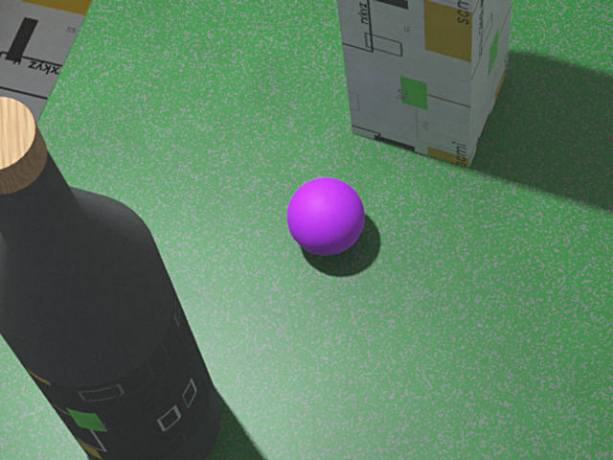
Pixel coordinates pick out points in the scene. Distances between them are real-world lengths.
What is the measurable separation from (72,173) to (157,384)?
230 mm

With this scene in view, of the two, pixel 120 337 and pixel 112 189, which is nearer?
pixel 120 337

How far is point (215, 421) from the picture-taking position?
29.81 inches

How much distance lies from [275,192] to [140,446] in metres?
0.192

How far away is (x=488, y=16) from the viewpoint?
739 mm

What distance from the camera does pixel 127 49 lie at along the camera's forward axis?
0.886 meters

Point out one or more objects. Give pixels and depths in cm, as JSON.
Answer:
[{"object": "ball", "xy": [325, 216], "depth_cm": 77.8}]

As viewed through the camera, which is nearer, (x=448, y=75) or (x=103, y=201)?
(x=103, y=201)

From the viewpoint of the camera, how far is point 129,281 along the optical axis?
592 mm

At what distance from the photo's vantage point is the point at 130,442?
69.5 centimetres

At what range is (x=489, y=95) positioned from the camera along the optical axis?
0.820 m

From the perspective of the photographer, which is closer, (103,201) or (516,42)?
(103,201)

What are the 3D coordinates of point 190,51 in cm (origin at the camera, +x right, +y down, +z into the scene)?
(-7.0, -10.8, 88.2)

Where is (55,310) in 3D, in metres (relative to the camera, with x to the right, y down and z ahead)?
(-0.100, 0.032, 0.579)

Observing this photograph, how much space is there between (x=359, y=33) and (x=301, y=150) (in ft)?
0.377

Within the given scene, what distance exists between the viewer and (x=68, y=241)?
0.562m

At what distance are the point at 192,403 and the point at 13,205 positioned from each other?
0.208m

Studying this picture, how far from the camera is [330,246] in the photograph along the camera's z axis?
0.786 metres
